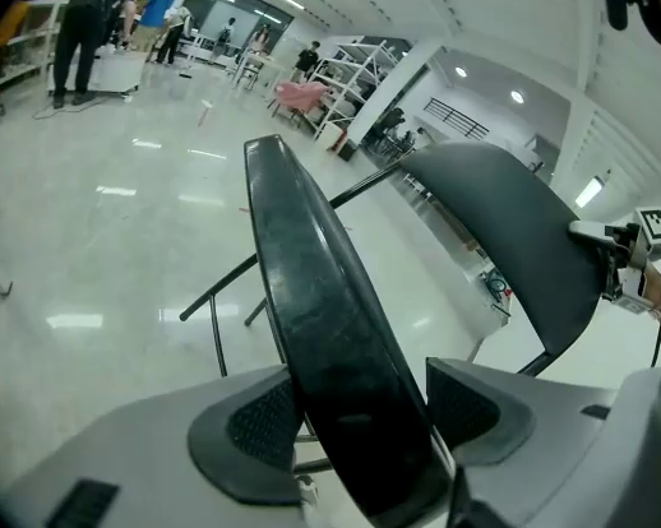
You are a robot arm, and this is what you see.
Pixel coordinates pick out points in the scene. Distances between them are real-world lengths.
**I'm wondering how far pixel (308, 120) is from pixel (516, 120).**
753 centimetres.

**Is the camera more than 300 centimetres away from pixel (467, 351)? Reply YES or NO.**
NO.

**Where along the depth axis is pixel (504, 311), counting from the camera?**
166 centimetres.

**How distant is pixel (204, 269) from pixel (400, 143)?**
628 centimetres.

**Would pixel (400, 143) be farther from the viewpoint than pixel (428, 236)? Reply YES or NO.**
YES.

